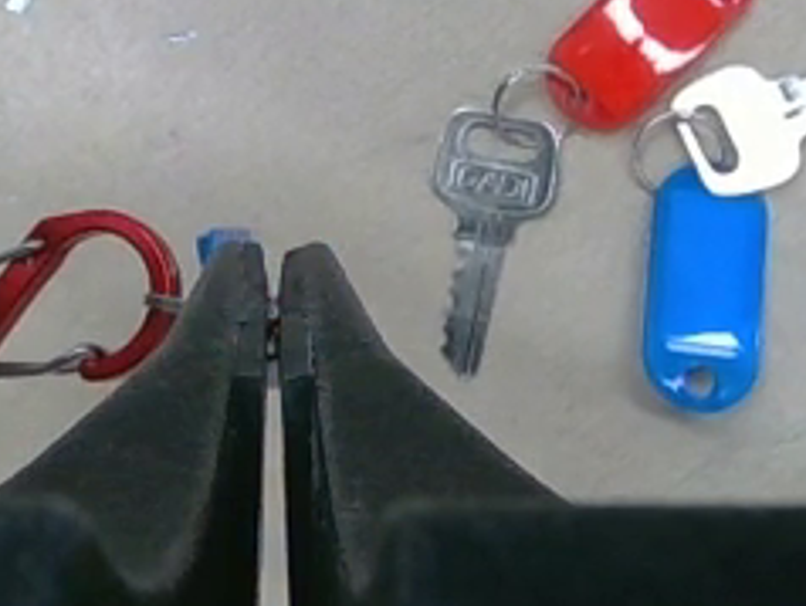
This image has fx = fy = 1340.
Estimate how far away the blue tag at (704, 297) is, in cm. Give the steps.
True size: about 4.1 cm
Edges: (699, 411), (710, 195)
Size in the image = sqrt((710 - 699)^2 + (411 - 195)^2) = 216 px
Distance from the camera = focal length * true size / size in the image = 1340 * 4.1 / 216 = 25.4 cm
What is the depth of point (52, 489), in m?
0.08
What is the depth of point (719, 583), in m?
0.03
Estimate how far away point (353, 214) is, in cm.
27.2
